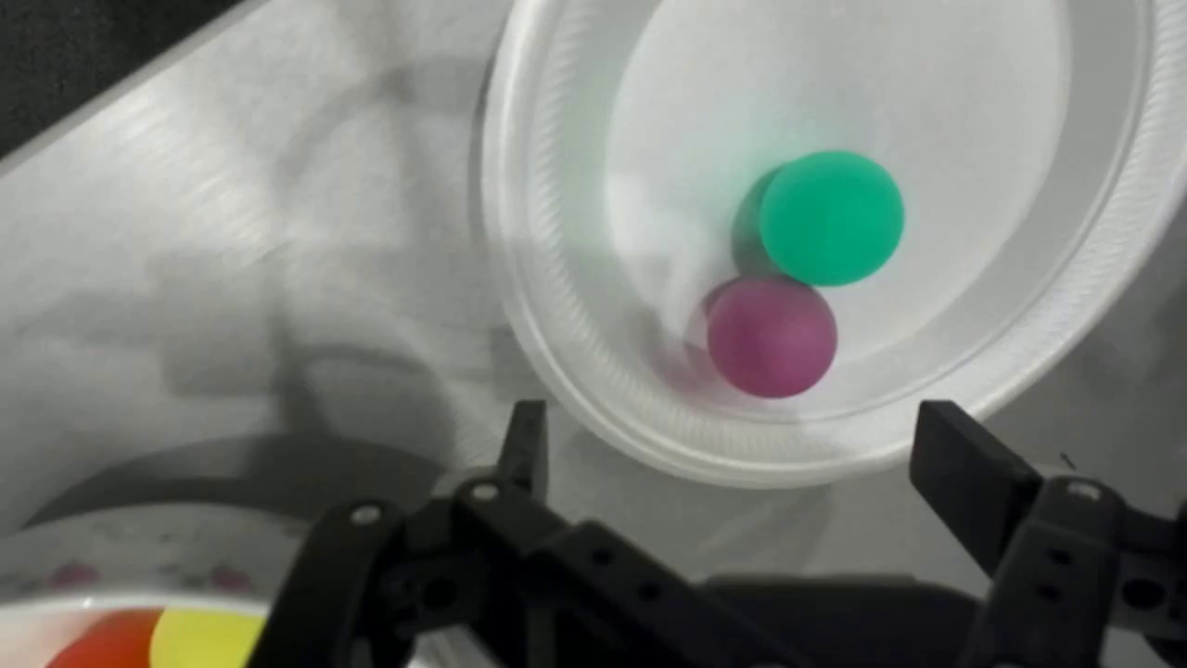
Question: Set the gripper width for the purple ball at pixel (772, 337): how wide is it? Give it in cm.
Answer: 3.9

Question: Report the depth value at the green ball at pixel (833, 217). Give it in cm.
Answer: 19.8

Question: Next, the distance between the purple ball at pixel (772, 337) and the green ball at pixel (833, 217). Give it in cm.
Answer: 3.9

